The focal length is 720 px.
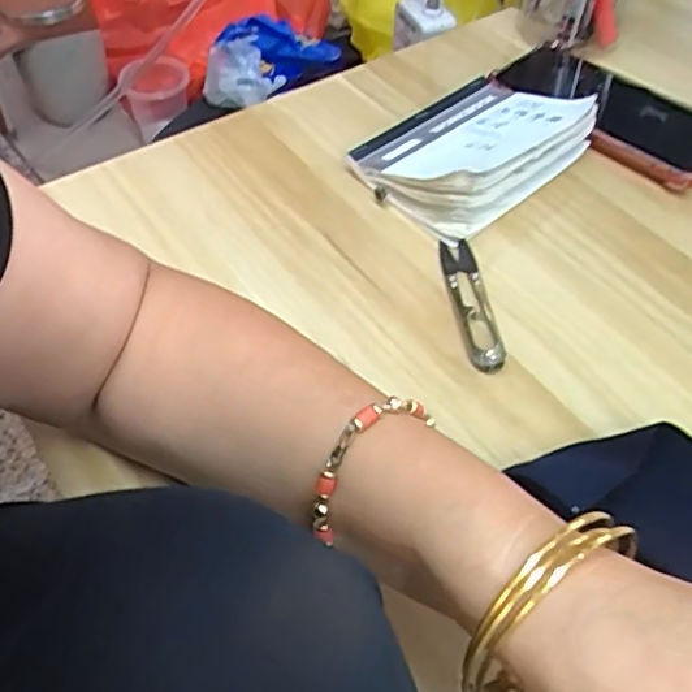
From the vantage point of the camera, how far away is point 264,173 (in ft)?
1.534

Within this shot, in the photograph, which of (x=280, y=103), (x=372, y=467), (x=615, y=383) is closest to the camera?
(x=372, y=467)

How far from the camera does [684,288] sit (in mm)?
420

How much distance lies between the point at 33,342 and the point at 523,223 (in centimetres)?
29.9

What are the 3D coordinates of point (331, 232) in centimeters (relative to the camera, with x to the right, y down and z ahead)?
(-0.9, -6.9, 43.7)

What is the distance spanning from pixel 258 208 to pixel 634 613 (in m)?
0.338

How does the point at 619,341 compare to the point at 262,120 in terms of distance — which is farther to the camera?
the point at 262,120

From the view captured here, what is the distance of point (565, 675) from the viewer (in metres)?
0.172

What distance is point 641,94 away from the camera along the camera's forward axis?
52.7 centimetres

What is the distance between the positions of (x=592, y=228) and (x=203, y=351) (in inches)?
10.88

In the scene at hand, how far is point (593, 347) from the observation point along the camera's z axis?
389 millimetres

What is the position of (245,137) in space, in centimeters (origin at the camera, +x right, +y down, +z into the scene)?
(-6.8, -14.1, 49.0)

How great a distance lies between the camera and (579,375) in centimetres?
37.9

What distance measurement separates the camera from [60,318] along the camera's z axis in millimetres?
252

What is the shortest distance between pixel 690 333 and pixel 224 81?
1.464 feet

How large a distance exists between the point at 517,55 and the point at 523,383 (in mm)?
290

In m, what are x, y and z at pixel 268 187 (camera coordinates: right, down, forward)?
(-0.049, -0.100, 0.459)

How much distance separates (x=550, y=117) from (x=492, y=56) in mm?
120

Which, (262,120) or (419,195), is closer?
(419,195)

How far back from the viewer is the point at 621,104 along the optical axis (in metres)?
0.508

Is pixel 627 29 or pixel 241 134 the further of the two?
pixel 627 29

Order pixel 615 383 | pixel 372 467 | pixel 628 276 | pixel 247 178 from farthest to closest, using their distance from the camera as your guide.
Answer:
1. pixel 247 178
2. pixel 628 276
3. pixel 615 383
4. pixel 372 467

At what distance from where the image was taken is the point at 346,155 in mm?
465
